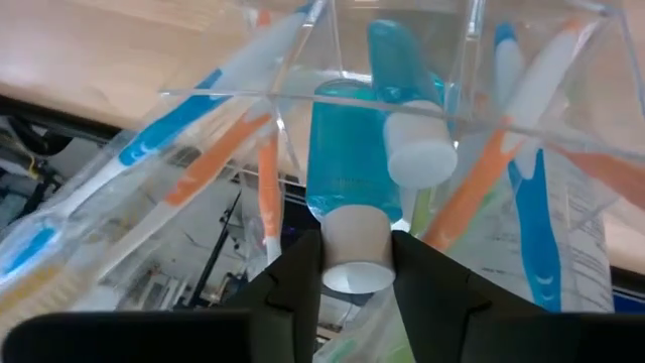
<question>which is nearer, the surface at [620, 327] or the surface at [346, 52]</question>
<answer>the surface at [620, 327]</answer>
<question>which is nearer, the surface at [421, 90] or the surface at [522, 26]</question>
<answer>the surface at [421, 90]</answer>
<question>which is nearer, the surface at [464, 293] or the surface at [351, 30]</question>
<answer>the surface at [464, 293]</answer>
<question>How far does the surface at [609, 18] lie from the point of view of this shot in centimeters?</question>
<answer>around 13.4 cm</answer>
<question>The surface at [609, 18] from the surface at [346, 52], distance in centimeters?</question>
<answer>around 11.7 cm</answer>
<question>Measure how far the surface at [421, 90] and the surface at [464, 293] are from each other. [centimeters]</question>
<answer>around 7.8 cm</answer>
